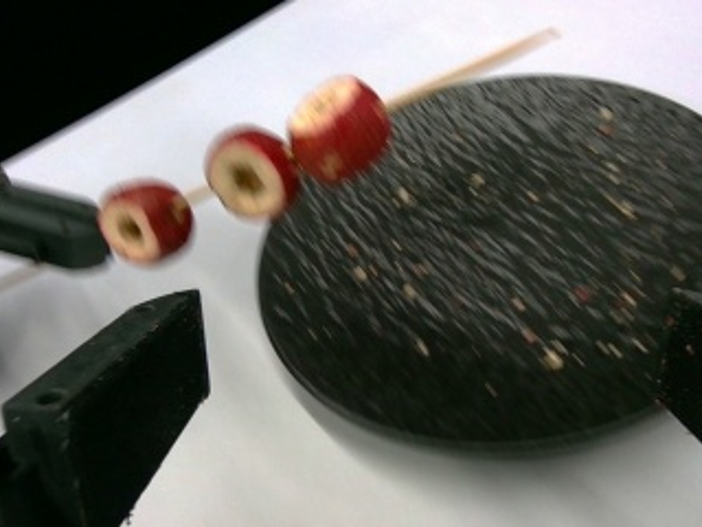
Question: Work out how far the spot at x=599, y=304 is from the camera's viewpoint.
Answer: roughly 16.8 centimetres

Question: Please verify whether the lens is less than 10 centimetres from the spot at x=448, y=479. (Y/N)
Answer: N

Question: which one closer to camera, the spot at x=270, y=503 or the spot at x=292, y=273?
Answer: the spot at x=270, y=503

Question: Estimate the distance between the camera and the spot at x=224, y=130.
Answer: roughly 37.2 centimetres

Question: Depth comparison between the spot at x=556, y=475 and the spot at x=374, y=73: which is farther?
Answer: the spot at x=374, y=73

Question: The spot at x=374, y=73 is how far from the spot at x=448, y=479?
Answer: roughly 29.5 centimetres

Question: How much distance lies between the spot at x=599, y=304 and the spot at x=224, y=130, point to point?
Answer: roughly 30.0 centimetres

